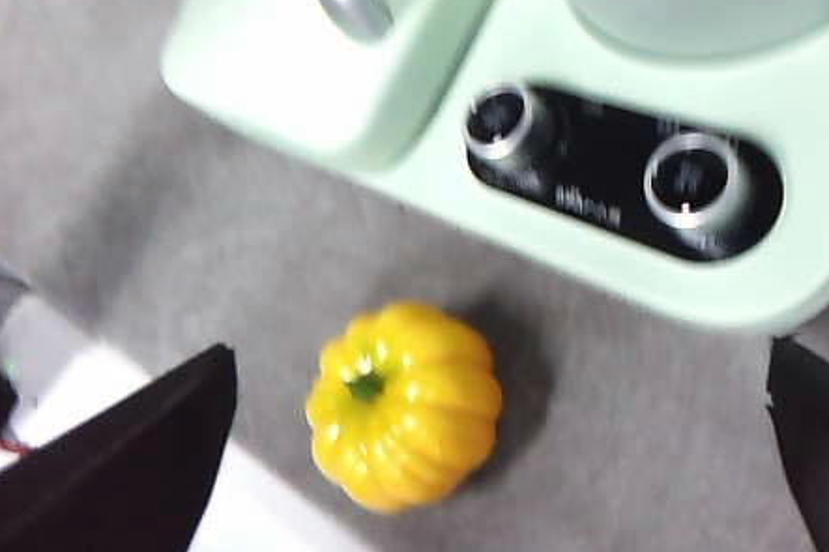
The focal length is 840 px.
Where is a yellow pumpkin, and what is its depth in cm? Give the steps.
Position in the image: (405, 403)
Opposite edges: (377, 313), (427, 501)
Span in pixels = √((427 - 377)² + (501 - 313)²) = 195 px
Physical span ≈ 7.8 cm
Distance = focal length · physical span / span in pixels = 840 · 7.8 / 195 = 33.6 cm
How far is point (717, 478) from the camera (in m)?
0.31
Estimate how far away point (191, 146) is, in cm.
53.7
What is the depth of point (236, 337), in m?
0.46
